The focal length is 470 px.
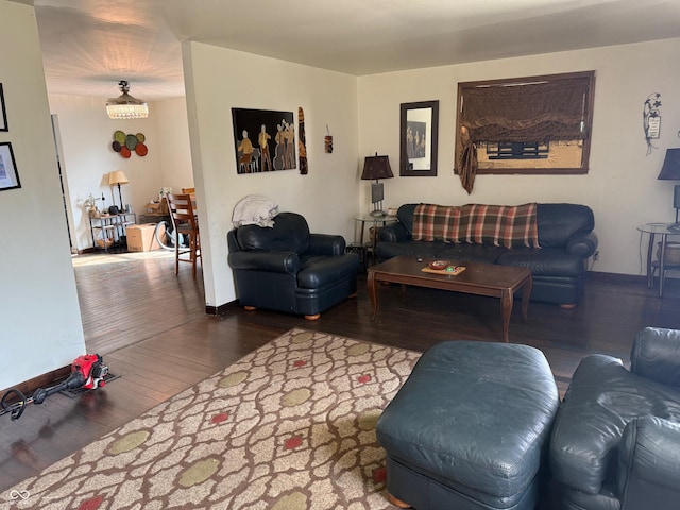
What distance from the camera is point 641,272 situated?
485 cm

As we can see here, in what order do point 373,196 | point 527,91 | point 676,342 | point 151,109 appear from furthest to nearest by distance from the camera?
point 151,109, point 373,196, point 527,91, point 676,342

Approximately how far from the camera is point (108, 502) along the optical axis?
2.01 m

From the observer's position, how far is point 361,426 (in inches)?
97.4

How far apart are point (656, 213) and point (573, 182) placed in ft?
2.73

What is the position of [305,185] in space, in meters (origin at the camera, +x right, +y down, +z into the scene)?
(-0.40, -0.80, 5.34)

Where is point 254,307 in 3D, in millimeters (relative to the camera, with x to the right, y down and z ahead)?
(-811, 499, 4410)

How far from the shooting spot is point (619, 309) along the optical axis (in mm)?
4086

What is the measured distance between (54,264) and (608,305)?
448cm

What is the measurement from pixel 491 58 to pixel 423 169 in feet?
4.73

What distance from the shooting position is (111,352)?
361 cm

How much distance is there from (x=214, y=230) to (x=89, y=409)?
6.19ft

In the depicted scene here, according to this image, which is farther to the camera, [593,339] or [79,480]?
[593,339]

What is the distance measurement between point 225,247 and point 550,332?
291cm

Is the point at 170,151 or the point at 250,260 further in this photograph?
the point at 170,151

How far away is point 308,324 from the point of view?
4016 millimetres

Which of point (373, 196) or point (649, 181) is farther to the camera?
point (373, 196)

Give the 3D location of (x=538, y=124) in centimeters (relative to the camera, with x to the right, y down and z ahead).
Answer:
(215, -141, 504)

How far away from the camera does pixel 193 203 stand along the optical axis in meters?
6.02

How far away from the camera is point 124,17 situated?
313 centimetres

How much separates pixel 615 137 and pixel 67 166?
7.50 m

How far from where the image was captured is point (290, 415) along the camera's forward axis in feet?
8.56

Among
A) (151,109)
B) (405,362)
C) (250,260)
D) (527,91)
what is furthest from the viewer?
(151,109)
